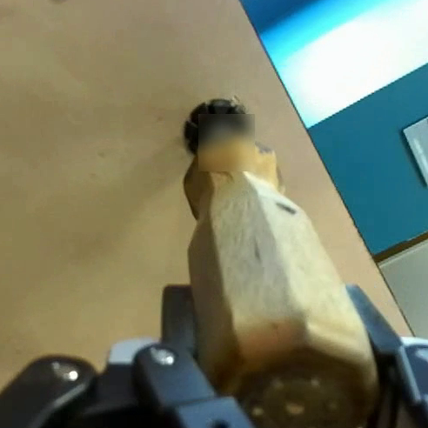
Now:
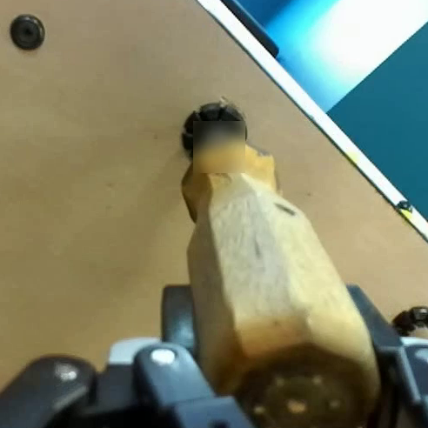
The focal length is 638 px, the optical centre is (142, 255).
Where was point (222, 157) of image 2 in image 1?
[225, 153]
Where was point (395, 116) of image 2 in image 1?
[347, 160]
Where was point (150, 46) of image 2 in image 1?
[178, 26]
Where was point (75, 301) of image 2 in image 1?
[35, 262]
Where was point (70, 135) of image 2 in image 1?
[75, 94]
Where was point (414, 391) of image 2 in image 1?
on the gripper
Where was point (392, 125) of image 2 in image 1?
[342, 168]
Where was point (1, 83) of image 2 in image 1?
[19, 22]
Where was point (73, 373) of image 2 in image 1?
on the gripper
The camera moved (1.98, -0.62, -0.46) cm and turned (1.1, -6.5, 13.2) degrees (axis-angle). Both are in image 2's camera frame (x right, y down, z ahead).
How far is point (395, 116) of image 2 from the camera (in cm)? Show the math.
In image 1: (347, 160)
Lens distortion: small
With the camera's turn undone = (347, 160) rotated by (-1.1, 6.5, -13.2) degrees = (401, 114)
Shift in x = 401 - 395 = 6 px, too small to triangulate
Depth by eye: about 211.4 cm
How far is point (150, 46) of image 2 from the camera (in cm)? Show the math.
In image 1: (178, 26)
Lens distortion: small
With the camera's turn undone = (178, 26) rotated by (-1.1, 6.5, -13.2) degrees = (198, 27)
Shift in x = 198 - 150 = 48 px
Pixels from centre = 198 - 142 = 56 px
Depth = (focal length * move right - pixels from centre * move ahead) / shift = (638 * 1.98 - 56 * (-0.46)) / 48 = (1263.24 - (-25.76)) / 48 = 1289 / 48 = 26.9 cm
